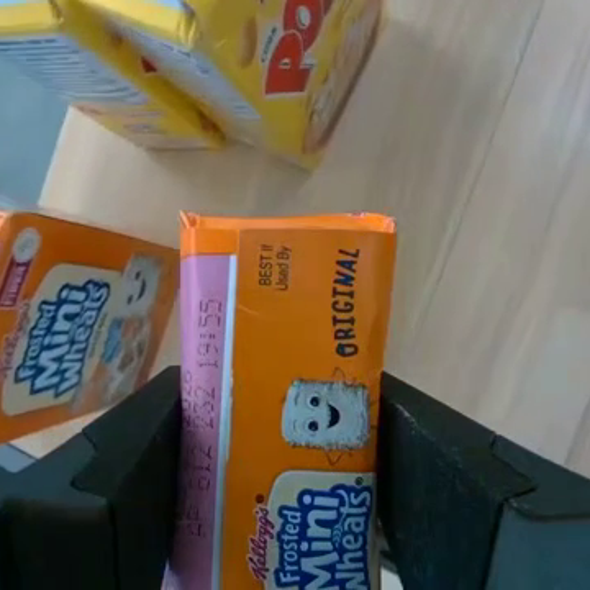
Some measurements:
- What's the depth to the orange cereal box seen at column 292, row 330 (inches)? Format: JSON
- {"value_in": 3}
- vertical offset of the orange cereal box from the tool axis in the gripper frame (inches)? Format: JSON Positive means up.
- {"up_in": 1}
